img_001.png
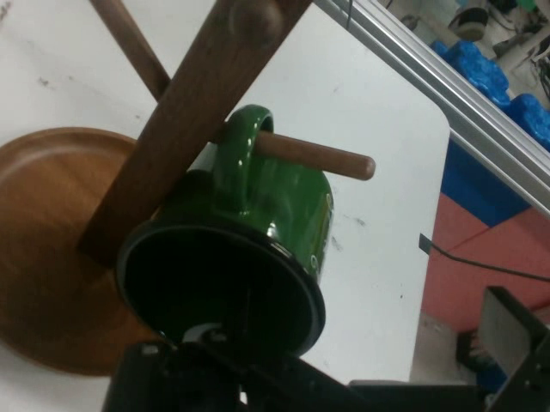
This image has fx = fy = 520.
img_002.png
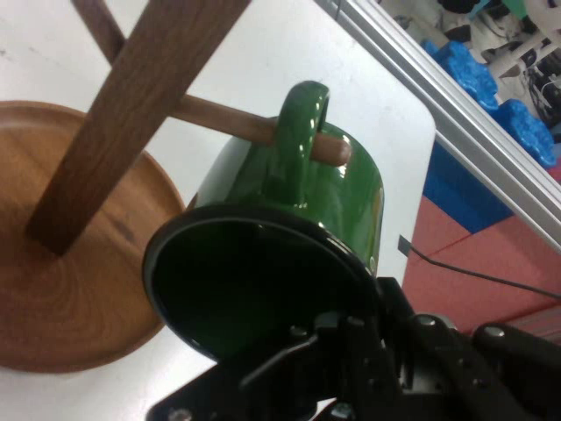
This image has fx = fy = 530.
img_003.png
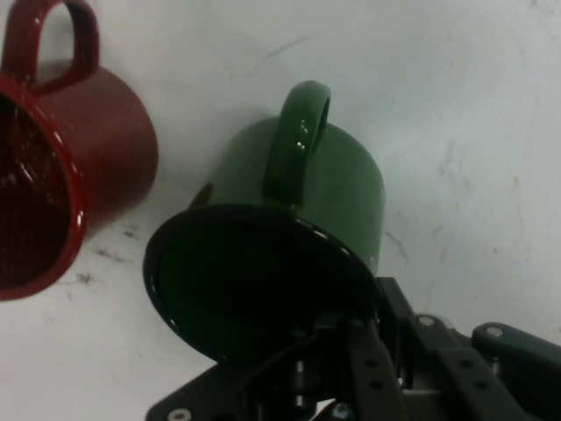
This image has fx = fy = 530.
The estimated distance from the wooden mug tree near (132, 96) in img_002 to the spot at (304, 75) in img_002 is 34.1 centimetres.
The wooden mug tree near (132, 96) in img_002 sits 18.2 centimetres from the camera.
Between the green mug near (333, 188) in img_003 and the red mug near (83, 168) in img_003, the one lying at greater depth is the red mug.
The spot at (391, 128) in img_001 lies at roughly 54.8 centimetres from the camera.
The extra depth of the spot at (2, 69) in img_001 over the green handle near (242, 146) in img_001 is 13.7 centimetres.
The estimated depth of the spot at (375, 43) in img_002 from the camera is 76.5 centimetres.
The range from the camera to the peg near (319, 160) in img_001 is 19.8 centimetres.
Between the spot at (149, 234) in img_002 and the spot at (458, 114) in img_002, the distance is 61.8 centimetres.
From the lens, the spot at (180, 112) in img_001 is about 19.3 centimetres away.
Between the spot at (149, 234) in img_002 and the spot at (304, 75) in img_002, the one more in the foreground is the spot at (149, 234) in img_002.
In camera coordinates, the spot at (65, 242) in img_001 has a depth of 29.4 centimetres.
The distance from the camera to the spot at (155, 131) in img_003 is 27.5 centimetres.
